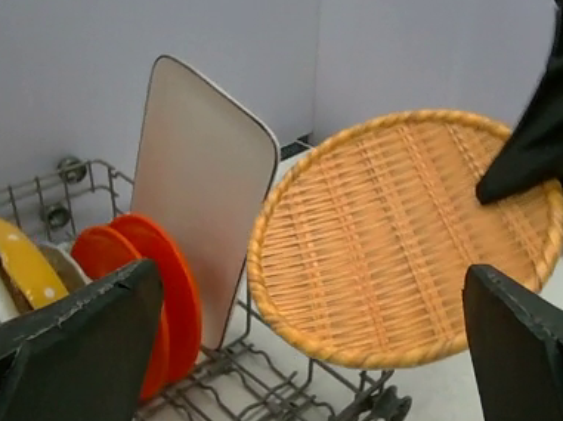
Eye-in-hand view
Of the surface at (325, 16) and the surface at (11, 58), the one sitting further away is the surface at (325, 16).
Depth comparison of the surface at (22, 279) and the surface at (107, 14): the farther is the surface at (107, 14).
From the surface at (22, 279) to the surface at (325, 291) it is 193 millimetres.
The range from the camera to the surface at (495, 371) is 117 millimetres.
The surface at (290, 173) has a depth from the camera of 370 millimetres.
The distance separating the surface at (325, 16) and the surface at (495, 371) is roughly 833 millimetres.
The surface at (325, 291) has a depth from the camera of 312 millimetres.
